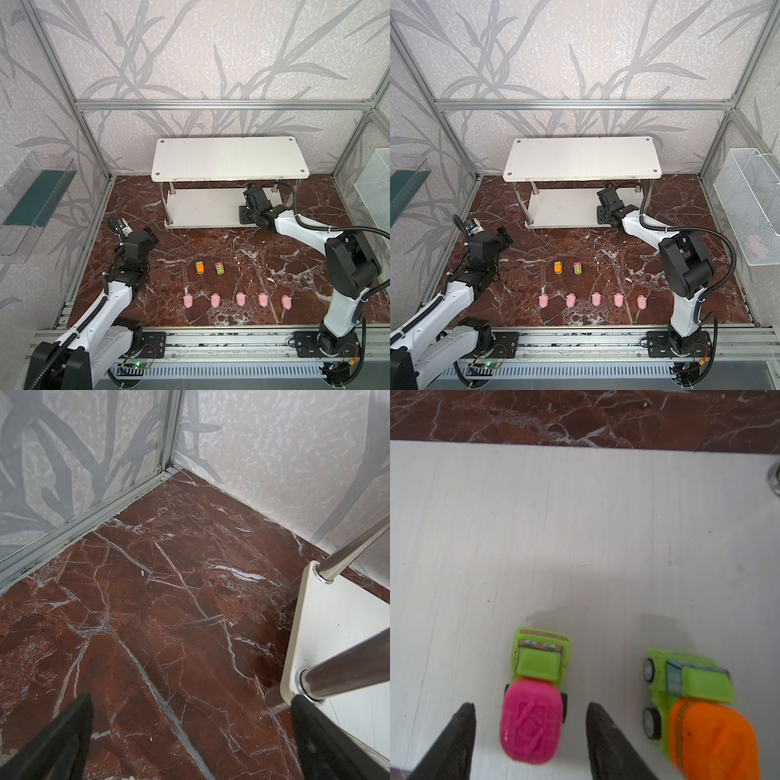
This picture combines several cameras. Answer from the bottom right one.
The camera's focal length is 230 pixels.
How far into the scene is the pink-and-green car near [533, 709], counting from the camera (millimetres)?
94 mm.

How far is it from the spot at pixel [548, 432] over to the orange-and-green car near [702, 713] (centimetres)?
26.2 cm.

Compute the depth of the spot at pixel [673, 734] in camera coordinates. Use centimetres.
10.6 cm.

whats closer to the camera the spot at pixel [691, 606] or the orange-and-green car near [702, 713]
The orange-and-green car near [702, 713].

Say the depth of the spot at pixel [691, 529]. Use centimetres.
16.1 cm.

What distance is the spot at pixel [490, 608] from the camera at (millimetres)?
128 mm.

